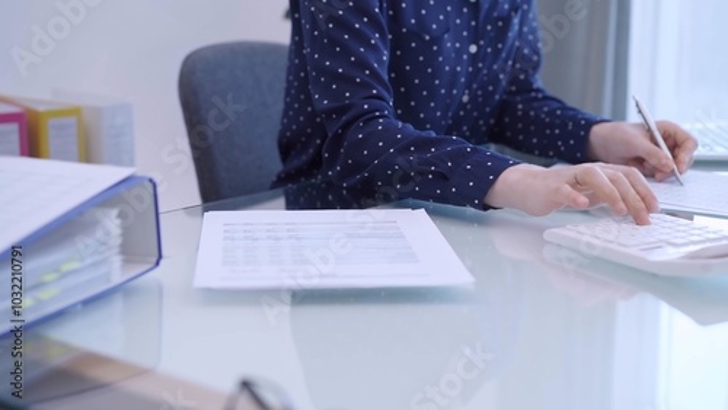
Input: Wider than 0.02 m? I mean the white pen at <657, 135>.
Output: no
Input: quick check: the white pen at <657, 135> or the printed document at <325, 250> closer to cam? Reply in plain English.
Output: Depth-wise, of the white pen at <657, 135> and the printed document at <325, 250>, the nearer is the printed document.
